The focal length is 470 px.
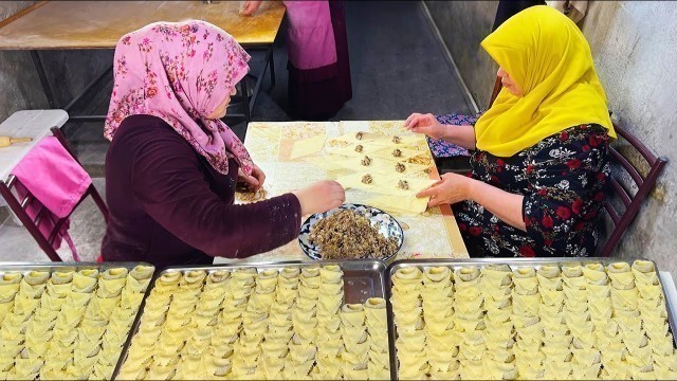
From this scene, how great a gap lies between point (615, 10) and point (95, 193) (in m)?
2.82

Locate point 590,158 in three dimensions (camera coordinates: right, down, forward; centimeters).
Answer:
(92, -12, 173)

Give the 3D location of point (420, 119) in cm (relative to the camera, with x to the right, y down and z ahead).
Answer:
(40, -35, 232)

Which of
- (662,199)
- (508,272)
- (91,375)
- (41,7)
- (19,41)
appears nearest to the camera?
(91,375)

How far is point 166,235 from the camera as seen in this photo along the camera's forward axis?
164cm

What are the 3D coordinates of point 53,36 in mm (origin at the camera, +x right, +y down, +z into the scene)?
(-1990, -1074, 3314)

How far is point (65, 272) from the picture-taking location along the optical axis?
147 cm

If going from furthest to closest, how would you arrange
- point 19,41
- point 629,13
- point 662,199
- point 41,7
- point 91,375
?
point 41,7, point 19,41, point 629,13, point 662,199, point 91,375

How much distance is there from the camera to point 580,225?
1.87 metres

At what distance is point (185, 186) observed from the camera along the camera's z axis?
52.2 inches

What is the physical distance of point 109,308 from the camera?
136cm

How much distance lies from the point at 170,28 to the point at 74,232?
7.72ft

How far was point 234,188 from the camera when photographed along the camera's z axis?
1857mm

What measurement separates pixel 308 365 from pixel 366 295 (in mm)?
286

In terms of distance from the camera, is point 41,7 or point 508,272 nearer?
point 508,272

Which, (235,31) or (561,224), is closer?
(561,224)

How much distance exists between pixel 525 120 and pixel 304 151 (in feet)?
3.16

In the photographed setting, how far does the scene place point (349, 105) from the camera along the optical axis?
4.81m

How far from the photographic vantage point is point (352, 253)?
1.61 m

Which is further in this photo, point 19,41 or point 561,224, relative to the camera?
point 19,41

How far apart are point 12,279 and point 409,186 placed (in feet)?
4.68

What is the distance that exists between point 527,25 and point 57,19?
3479mm

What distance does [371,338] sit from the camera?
1282 millimetres
